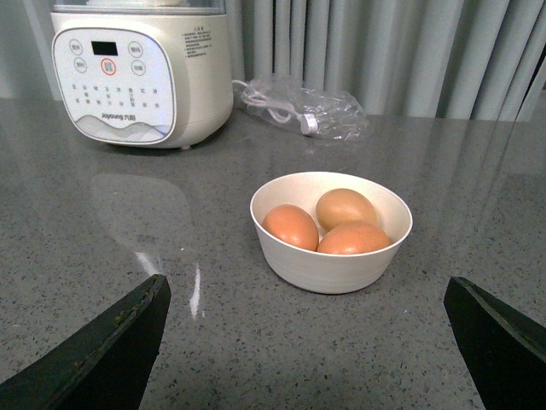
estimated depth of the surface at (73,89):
40.5 cm
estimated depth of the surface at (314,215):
30.2 cm
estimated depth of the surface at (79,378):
6.2 cm
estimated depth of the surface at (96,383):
6.7 cm
